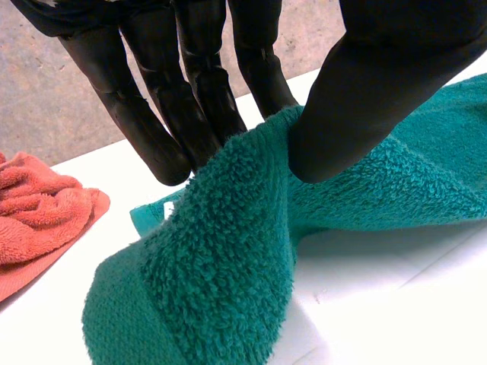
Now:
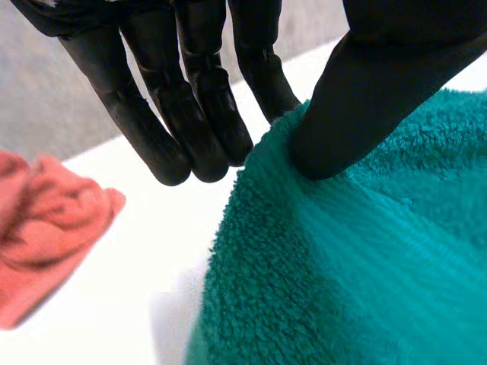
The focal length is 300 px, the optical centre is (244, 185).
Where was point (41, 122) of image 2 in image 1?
[29, 124]
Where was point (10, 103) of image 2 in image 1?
out of view
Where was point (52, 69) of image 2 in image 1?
[45, 69]
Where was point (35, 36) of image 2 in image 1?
[31, 35]
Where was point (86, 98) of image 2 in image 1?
[79, 102]
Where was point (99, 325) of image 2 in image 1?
[60, 338]
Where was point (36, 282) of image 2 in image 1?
out of view
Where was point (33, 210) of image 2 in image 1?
[2, 206]
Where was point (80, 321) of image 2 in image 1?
[38, 333]
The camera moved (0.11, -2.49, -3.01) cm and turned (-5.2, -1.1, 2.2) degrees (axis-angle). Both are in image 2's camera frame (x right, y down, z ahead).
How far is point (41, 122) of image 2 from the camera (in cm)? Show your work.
Same point in image 1: (29, 124)
Lens distortion: small
Corrected for the turn = (29, 124) rotated by (5.2, 1.1, -2.2) degrees = (30, 104)
Shift in y = 104 - 122 = -18 px
Pixels from centre = 104 - 185 = -81 px
Depth = (focal length · move down - pixels from centre · move ahead) / shift = (300 · (-2.49) - (-81) · (-3.01)) / (-18) = (-747 - 243.81) / (-18) = -990.81 / (-18) = 55.0 cm
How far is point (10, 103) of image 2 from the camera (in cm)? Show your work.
Same point in image 1: out of view, so can't triangulate
Depth ≈ 51.5 cm
